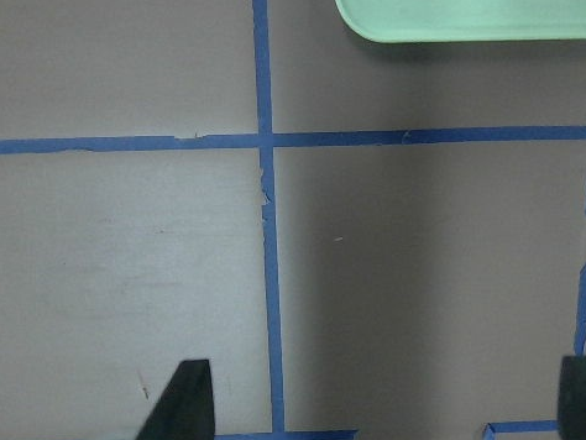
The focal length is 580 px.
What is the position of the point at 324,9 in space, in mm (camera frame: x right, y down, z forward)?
(21, -140, 386)

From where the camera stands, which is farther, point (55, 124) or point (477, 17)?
point (55, 124)

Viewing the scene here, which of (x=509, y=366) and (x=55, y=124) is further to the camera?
(x=509, y=366)

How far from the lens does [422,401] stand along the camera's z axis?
44.7 cm

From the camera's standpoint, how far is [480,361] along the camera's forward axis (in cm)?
43.8

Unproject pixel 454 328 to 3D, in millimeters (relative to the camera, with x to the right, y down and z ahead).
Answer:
(123, 83, 432)

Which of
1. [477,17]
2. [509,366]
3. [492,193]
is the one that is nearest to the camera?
[477,17]

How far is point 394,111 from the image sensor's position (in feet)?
1.308

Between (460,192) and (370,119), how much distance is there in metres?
0.084

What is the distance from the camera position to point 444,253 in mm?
420

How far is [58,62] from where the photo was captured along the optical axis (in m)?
0.402

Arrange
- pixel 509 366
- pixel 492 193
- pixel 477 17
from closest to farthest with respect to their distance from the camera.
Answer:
pixel 477 17 < pixel 492 193 < pixel 509 366

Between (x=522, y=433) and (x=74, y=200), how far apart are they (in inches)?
15.22

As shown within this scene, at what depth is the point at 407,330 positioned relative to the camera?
43.4cm

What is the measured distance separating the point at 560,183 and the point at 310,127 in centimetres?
18.4

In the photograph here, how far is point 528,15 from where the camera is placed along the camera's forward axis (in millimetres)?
379

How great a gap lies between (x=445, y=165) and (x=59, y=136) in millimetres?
268

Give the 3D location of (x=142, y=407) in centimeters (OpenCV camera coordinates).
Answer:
(-11.6, 14.5, 45.7)

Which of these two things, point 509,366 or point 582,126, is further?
point 509,366

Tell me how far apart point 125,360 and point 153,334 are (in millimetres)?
31

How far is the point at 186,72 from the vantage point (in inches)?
15.73

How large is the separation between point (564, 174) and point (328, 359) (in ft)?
0.729

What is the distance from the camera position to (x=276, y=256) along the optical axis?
0.425 m
